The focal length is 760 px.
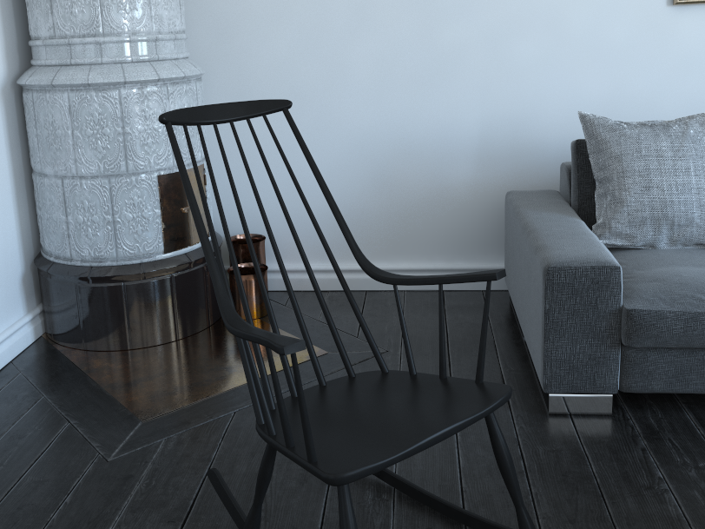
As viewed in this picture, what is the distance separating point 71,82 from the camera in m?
2.66

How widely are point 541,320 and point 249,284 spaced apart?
4.28 ft

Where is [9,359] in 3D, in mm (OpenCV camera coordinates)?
(-1294, 355, 2890)

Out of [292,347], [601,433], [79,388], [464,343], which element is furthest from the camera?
[464,343]

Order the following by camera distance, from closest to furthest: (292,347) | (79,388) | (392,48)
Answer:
(292,347) → (79,388) → (392,48)

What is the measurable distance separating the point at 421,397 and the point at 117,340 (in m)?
1.59

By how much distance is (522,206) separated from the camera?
293 cm

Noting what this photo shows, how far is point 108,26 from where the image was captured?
8.79 feet

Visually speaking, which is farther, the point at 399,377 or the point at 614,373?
the point at 614,373

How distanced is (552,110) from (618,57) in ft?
1.11

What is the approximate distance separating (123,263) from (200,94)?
740 millimetres

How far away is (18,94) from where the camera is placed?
115 inches

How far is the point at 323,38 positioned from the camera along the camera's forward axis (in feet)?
10.6

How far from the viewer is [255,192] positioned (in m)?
1.94

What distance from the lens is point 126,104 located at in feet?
8.94

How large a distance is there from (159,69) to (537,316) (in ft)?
5.26

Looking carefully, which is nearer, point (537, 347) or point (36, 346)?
point (537, 347)

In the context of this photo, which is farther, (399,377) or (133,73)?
(133,73)

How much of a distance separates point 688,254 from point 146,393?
6.15ft

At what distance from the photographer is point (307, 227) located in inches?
137

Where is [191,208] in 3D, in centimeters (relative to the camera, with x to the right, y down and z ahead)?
(-37, -13, 175)

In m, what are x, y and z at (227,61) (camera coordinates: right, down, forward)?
(-0.55, -0.89, 3.28)

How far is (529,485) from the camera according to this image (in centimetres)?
210
